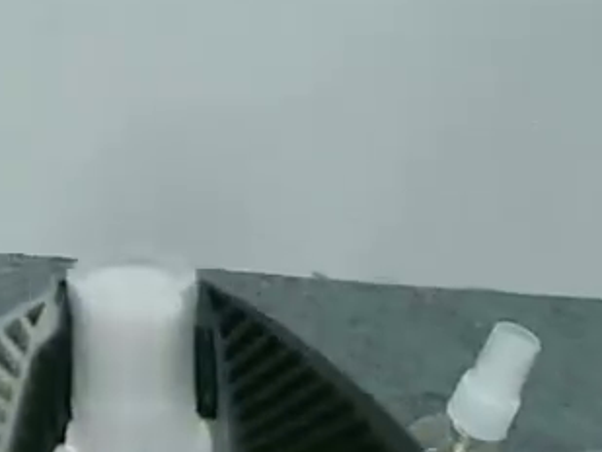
Measured in 3D, the distance from the spot at pixel (164,51) to the spot at pixel (489,289) is 30.2 cm.
Measured in 3D, the distance from the spot at pixel (536,412) to the spot at pixel (347,98) is 22.0 cm.
Measured in 3D, the distance from the spot at pixel (178,98) to the spot at pixel (532,55) is 21.2 cm.
Of the spot at pixel (489,289) and the spot at pixel (532,55), the lower depth value goes to the spot at pixel (532,55).
The image puts the spot at pixel (178,98) at a depth of 50.3 cm.
The distance between the lens and the spot at pixel (164,51) is 48.3 cm.
From the look of it, the spot at pixel (347,98) is 52.9 cm from the camera.
